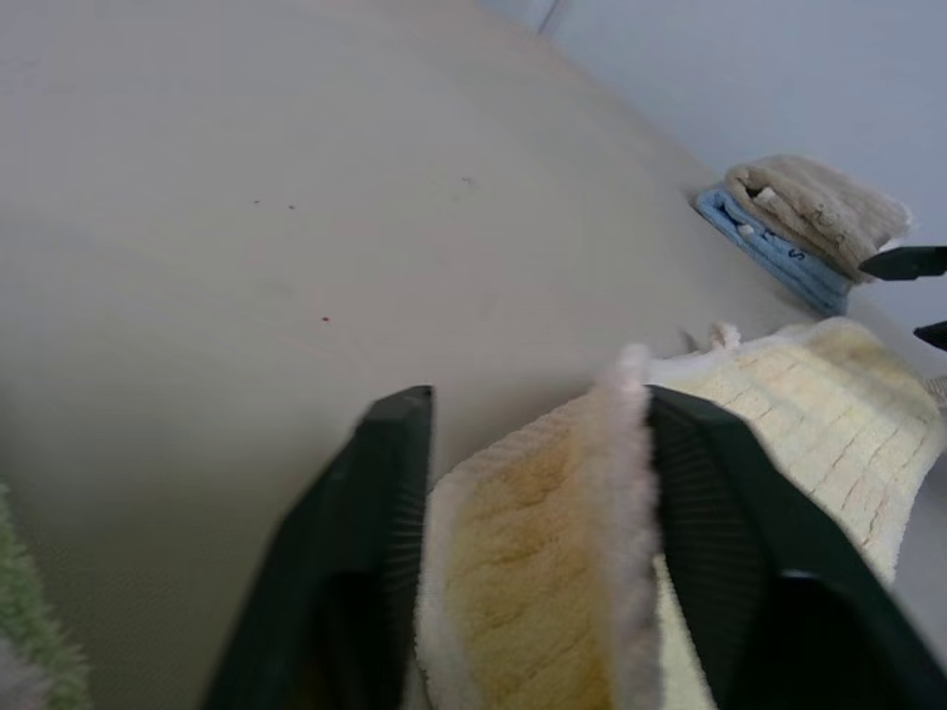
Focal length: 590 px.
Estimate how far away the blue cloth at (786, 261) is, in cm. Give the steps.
Real span ≈ 15.6 cm
Endpoints: (697, 197), (847, 305)
Span in pixels = sqrt((847 - 697)^2 + (305 - 197)^2) = 185 px
Distance = focal length * real span / span in pixels = 590 * 15.6 / 185 = 49.8 cm
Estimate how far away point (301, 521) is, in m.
0.070
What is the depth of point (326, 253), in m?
0.192
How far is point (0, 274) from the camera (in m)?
0.128
